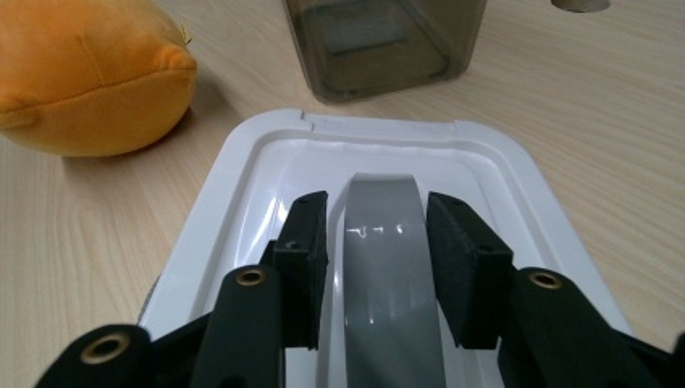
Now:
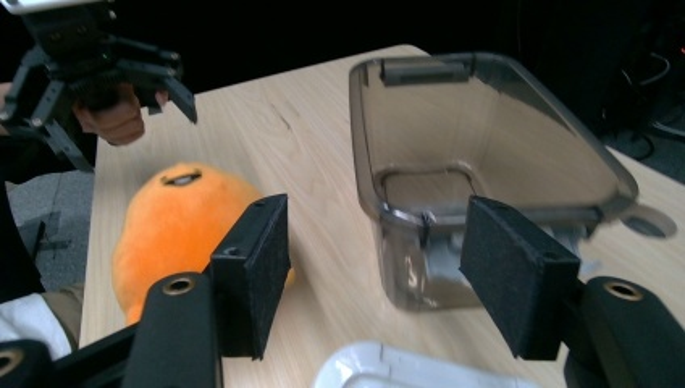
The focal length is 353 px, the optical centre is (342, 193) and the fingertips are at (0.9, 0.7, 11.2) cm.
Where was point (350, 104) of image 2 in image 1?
out of view
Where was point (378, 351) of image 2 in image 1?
[299, 114]
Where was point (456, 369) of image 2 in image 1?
[387, 121]
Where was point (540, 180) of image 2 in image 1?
out of view
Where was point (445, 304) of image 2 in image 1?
[376, 87]
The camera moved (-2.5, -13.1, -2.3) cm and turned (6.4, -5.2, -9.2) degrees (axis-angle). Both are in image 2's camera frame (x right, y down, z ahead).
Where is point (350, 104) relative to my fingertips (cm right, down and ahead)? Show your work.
Same point in image 1: out of view, so can't triangulate
Depth ≈ 29.7 cm
Right of the camera = (x - centre x) * depth / focal length = (350 - 342) * 29.7 / 353 = 0.7 cm
Down from the camera = (y - centre y) * depth / focal length = (104 - 193) * 29.7 / 353 = -7.5 cm
Offset = (right, down, depth) - fingertips = (0.7, -7.5, 29.7) - (0.9, 0.7, 11.2) = (-0.2, -8.2, 18.5) cm
Between the fingers? no
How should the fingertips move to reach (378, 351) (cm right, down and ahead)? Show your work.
Same point in image 1: (299, 114)
Lens distortion: small
Corrected for the turn = (299, 114) rotated by (-6.4, 5.2, 9.2) degrees = (341, 152)
Parallax in y = 152 - 351 = -199 px
Pixels from centre = 152 - 193 = -41 px
Depth = (focal length * move down - pixels from centre * move ahead) / parallax = (353 * (-13.1) - (-41) * (-2.3)) / (-199) = (-4624.3 - 94.3) / (-199) = -4718.6 / (-199) = 23.7 cm
Right of the camera = (x - centre x) * depth / focal length = (378 - 342) * 23.7 / 353 = 2.4 cm
Down from the camera = (y - centre y) * depth / focal length = (351 - 193) * 23.7 / 353 = 10.6 cm
Offset = (right, down, depth) - fingertips = (2.4, 10.6, 23.7) - (0.9, 0.7, 11.2) = (1.5, 9.9, 12.5) cm
Between the fingers? no
